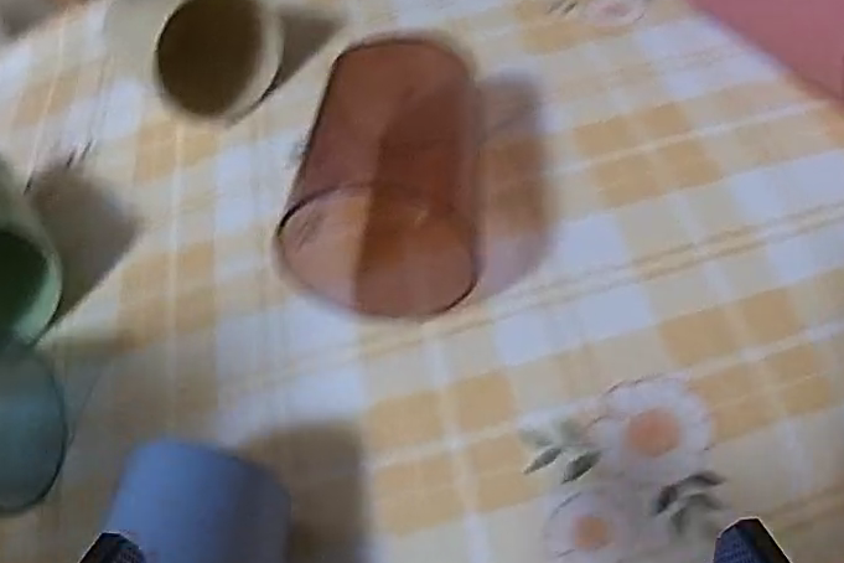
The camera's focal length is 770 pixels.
From this camera angle, which side of the pink cup @ (832, 6) should you avoid searching to find the brown cup @ (377, 231): left or right?
right
If the frame were rotated by one half-turn, where would the brown cup @ (377, 231) sit relative to the pink cup @ (832, 6), right or left?
right
